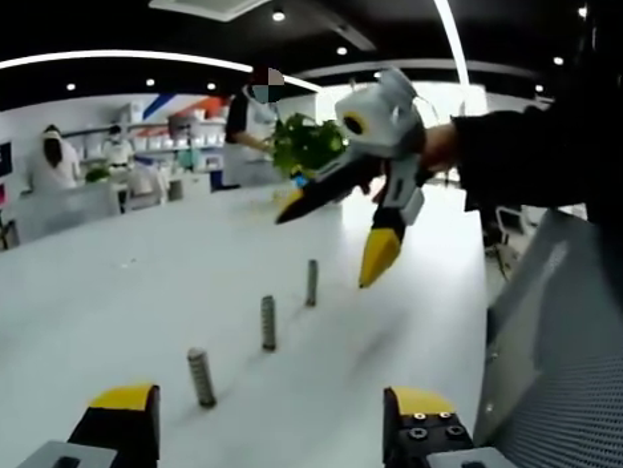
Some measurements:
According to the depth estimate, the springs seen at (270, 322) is 0.25 meters from the camera.
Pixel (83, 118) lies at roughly 3.21 meters from the camera.
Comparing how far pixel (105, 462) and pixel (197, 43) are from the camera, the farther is pixel (197, 43).
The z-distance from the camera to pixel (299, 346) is 0.27 meters.
